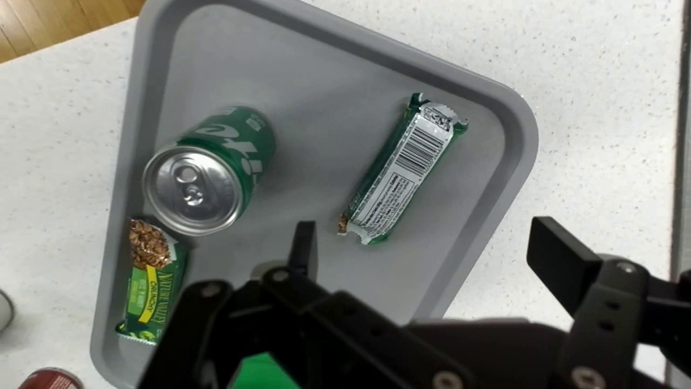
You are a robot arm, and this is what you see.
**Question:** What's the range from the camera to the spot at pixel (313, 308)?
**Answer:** Approx. 9.3cm

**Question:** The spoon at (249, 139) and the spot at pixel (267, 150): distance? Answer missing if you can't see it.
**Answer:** missing

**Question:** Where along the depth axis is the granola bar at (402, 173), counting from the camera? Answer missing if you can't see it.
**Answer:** Approx. 30.0cm

